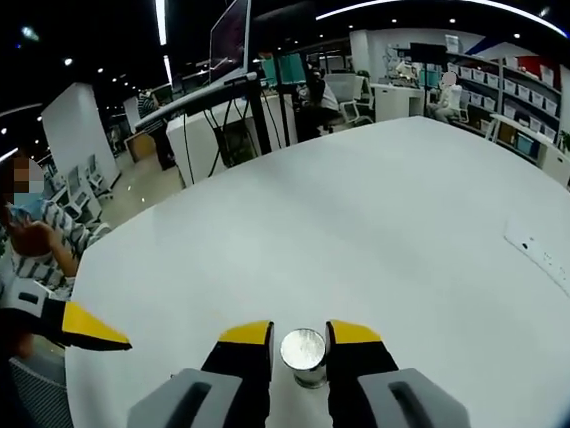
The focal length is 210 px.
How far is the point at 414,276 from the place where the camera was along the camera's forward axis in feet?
0.529

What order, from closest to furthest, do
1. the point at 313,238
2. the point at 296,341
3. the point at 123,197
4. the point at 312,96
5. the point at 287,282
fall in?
the point at 296,341, the point at 287,282, the point at 313,238, the point at 312,96, the point at 123,197

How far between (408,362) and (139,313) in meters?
0.252

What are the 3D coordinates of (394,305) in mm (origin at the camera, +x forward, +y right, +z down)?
(144, 89, 73)

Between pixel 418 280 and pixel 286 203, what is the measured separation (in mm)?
189

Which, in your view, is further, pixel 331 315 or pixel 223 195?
pixel 223 195

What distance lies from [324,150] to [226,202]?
23.5cm

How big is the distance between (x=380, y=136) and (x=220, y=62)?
1.572 ft

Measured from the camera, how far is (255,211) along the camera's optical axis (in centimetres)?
28.0

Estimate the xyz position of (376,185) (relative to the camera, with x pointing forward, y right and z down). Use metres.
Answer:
(0.291, 0.135, -0.044)

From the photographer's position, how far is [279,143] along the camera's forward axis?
6.312 ft

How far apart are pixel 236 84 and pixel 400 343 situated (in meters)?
0.447

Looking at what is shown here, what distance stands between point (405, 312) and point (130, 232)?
0.403 m

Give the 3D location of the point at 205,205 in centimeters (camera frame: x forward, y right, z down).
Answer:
(31.7, -12.5, -1.5)

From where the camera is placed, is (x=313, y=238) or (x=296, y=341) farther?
(x=313, y=238)

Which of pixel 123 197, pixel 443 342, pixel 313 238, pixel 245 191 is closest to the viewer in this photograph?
pixel 443 342

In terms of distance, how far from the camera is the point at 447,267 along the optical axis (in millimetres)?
158

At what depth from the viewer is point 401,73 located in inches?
120.61

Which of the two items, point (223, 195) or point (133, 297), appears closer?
point (133, 297)

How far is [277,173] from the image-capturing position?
0.363 meters

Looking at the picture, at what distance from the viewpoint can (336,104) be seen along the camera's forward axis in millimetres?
1981

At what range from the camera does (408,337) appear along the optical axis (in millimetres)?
119

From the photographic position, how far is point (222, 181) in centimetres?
37.7
